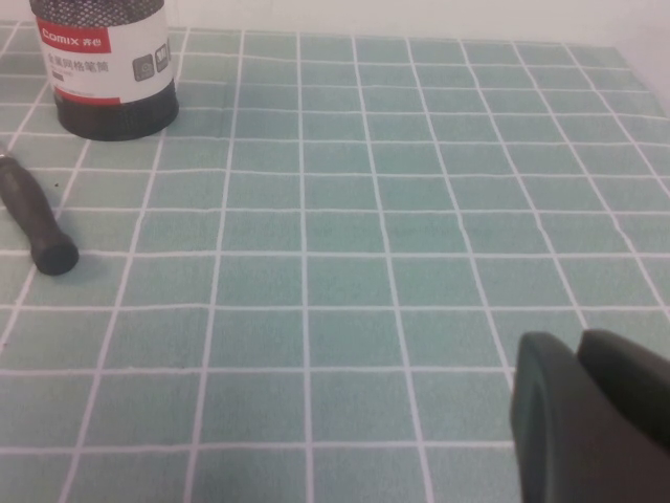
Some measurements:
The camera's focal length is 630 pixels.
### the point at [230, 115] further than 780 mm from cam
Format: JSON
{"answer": false}

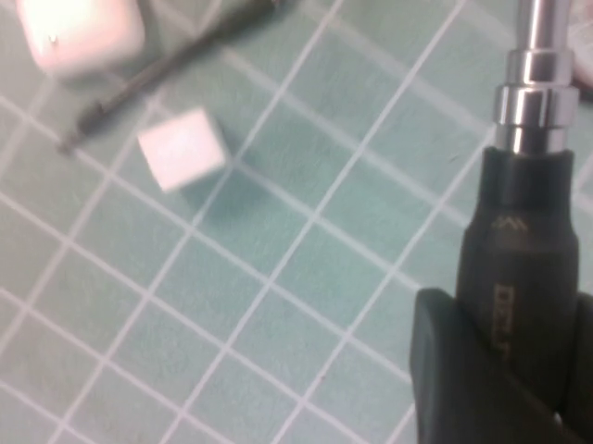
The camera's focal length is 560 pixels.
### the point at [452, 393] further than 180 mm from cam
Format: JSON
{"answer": false}

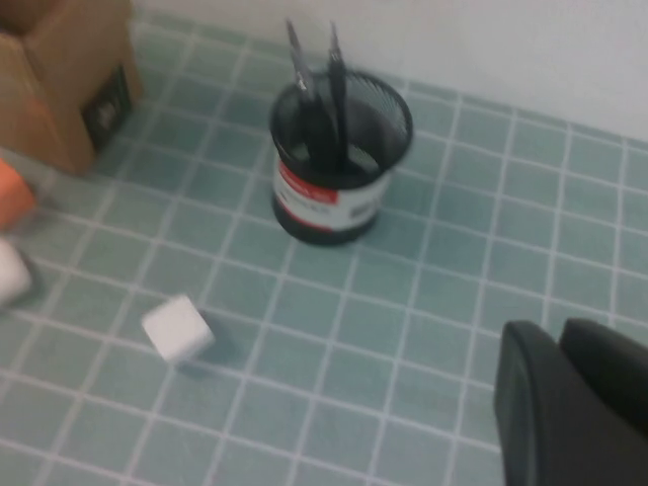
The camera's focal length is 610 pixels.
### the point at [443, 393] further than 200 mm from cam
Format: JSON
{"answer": true}

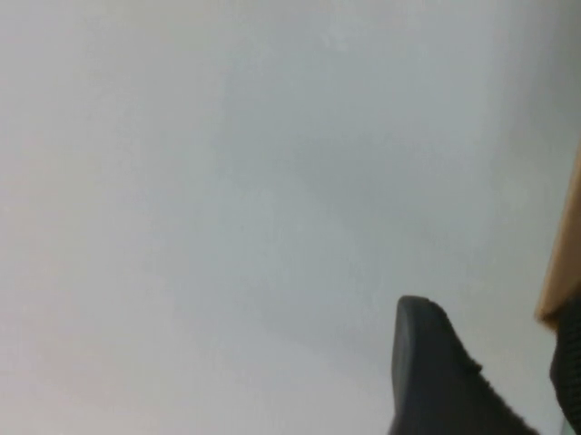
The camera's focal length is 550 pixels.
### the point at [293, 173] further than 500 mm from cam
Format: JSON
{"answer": false}

